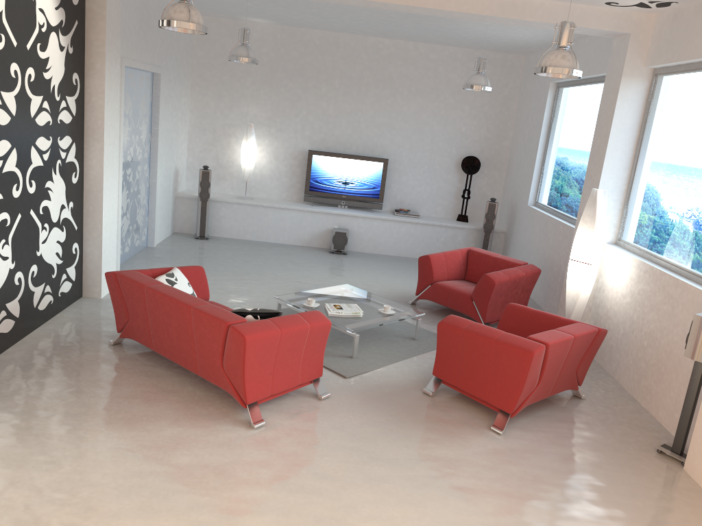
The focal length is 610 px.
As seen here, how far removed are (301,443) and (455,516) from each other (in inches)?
45.3

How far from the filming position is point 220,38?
32.7 ft

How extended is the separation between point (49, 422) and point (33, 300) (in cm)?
175

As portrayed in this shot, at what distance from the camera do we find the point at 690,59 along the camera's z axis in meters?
5.25

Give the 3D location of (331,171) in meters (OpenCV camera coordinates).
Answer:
(-0.33, -1.55, 10.28)

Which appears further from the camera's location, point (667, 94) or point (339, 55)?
point (339, 55)

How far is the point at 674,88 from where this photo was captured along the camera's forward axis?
5697 mm

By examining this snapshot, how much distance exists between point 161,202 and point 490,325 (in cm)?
525

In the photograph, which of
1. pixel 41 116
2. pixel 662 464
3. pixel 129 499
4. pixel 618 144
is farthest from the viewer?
pixel 618 144

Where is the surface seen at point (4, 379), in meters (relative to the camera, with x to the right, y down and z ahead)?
(-2.60, 0.88, 4.56)

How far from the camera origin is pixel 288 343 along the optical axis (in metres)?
4.45

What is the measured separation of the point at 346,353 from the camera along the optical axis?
5807mm

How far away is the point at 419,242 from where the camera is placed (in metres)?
10.2

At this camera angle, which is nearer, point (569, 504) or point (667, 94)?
point (569, 504)

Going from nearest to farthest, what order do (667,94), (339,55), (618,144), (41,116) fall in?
(41,116) → (667,94) → (618,144) → (339,55)

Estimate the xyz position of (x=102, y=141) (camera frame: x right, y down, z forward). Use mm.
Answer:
(-2514, -1231, 6151)

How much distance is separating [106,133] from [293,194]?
465 cm

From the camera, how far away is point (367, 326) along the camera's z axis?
577cm

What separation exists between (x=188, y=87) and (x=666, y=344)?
8.06 m

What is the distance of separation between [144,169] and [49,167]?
3075 millimetres

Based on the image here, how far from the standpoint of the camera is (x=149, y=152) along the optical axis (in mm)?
8632

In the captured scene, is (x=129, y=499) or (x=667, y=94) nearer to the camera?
(x=129, y=499)

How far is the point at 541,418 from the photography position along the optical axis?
495cm
